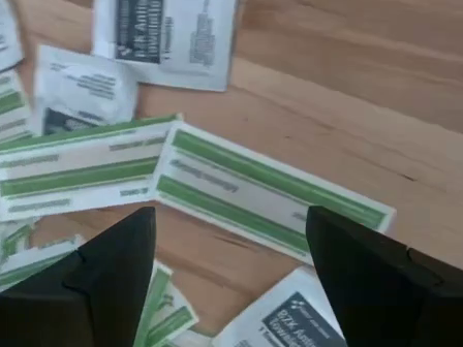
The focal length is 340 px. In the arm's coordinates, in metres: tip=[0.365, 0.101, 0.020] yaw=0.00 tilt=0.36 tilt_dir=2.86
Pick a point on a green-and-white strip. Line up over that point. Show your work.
Green-and-white strip: pixel (269, 193)
Spot straight below the gripper: (253, 192)
Offset right in the image ≈ 0.006 m
Offset up in the image ≈ 0.000 m
Image right, in the arm's axes = (cos(yaw), sin(yaw)) = (cos(0.00), sin(0.00)) = (1.000, 0.000)
Image up, in the arm's axes = (-sin(yaw), cos(yaw)) = (0.000, 1.000)
Move = offset right × image right + offset up × image up = 0.006 × (1.000, 0.000) + 0.000 × (0.000, 1.000) = (0.006, 0.000) m
Target = tip + move = (0.365, 0.101) + (0.006, 0.000) = (0.371, 0.101) m
Distance to move = √(0.006² + 0.000²) = 0.006 m
Already lined up (within 0.02 m)? 0.006 < 0.02, so yes
